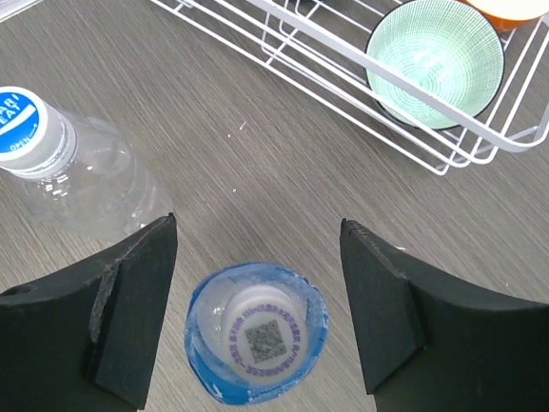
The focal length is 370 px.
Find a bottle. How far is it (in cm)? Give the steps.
Location: (84, 179)
Edges: (24, 201), (108, 123)
Apparent size = √((108 - 24)² + (201 - 123)²) = 115 px
Actual size ≈ 5.4 cm
Depth = focal length × actual size / apparent size = 370 × 5.4 / 115 = 17.4 cm
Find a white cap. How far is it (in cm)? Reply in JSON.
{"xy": [11, 128], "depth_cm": 13.3}
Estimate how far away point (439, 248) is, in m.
0.351
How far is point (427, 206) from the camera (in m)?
0.362
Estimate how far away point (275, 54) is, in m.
0.363
